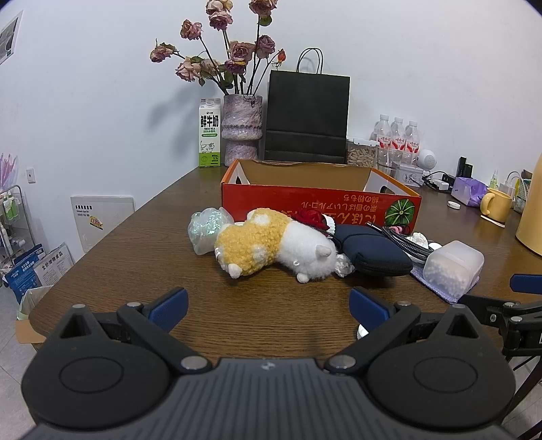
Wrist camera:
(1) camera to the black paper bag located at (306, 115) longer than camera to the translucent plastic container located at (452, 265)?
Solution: yes
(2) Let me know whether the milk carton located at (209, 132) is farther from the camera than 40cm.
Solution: yes
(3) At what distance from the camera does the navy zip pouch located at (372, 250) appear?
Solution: 25.8cm
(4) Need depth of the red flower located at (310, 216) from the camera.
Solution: 33.5cm
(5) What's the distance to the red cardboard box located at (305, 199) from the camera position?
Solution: 36.9cm
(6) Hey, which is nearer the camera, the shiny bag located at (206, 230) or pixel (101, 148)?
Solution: the shiny bag located at (206, 230)
